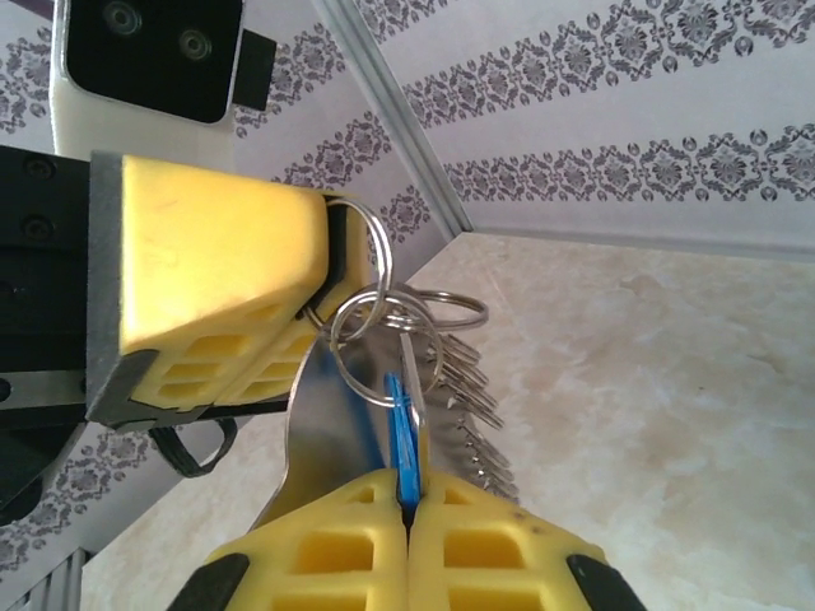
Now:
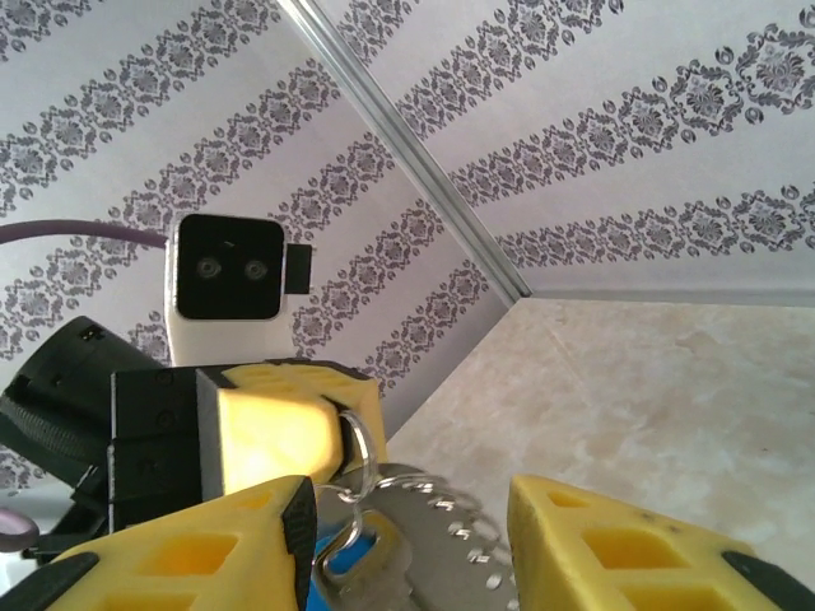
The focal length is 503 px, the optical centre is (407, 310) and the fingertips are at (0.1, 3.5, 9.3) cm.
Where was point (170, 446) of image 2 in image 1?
[42, 268]
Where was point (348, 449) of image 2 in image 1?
[336, 263]
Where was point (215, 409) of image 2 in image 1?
[117, 188]
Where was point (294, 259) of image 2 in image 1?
[252, 53]
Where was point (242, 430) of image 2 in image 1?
[159, 218]
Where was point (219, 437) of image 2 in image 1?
[120, 230]
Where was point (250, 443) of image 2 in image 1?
[171, 239]
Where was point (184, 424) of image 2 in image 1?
[67, 242]
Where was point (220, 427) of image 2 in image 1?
[123, 214]
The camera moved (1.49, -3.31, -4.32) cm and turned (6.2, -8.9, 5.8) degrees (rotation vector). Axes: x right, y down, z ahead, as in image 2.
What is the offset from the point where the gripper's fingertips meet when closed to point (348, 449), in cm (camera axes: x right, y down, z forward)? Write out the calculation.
In image 1: (336, 263)
Lens distortion: small
With the camera's turn undone = (336, 263) rotated by (-6.2, 8.9, -5.8) degrees = (413, 321)
Shift in y = 321 - 449 = -128 px
Pixels from centre = 321 - 310 = 11 px
Depth = (focal length * move down - pixels from centre * move ahead) / shift = (503 * (-3.31) - 11 * (-4.32)) / (-128) = (-1664.93 - (-47.52)) / (-128) = -1617.41 / (-128) = 12.6 cm
Right of the camera = (x - centre x) * depth / focal length = (348 - 407) * 12.6 / 503 = -1.5 cm
Down from the camera = (y - centre y) * depth / focal length = (449 - 310) * 12.6 / 503 = 3.5 cm
Offset = (right, down, depth) - fingertips = (-1.5, 3.5, 12.6) - (0.1, 3.5, 9.3) = (-1.6, 0.0, 3.3) cm
Would the fingertips close on that exact spot? no
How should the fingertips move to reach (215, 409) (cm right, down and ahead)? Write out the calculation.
In image 1: (117, 188)
Lens distortion: small
With the camera's turn undone = (117, 188) rotated by (-6.2, 8.9, -5.8) degrees = (210, 274)
Shift in y = 274 - 409 = -135 px
Pixels from centre = 274 - 310 = -36 px
Depth = (focal length * move down - pixels from centre * move ahead) / shift = (503 * (-3.31) - (-36) * (-4.32)) / (-135) = (-1664.93 - 155.52) / (-135) = -1820.45 / (-135) = 13.5 cm
Right of the camera = (x - centre x) * depth / focal length = (215 - 407) * 13.5 / 503 = -5.2 cm
Down from the camera = (y - centre y) * depth / focal length = (409 - 310) * 13.5 / 503 = 2.7 cm
Offset = (right, down, depth) - fingertips = (-5.2, 2.7, 13.5) - (0.1, 3.5, 9.3) = (-5.3, -0.8, 4.2) cm
Would the fingertips close on that exact spot? no
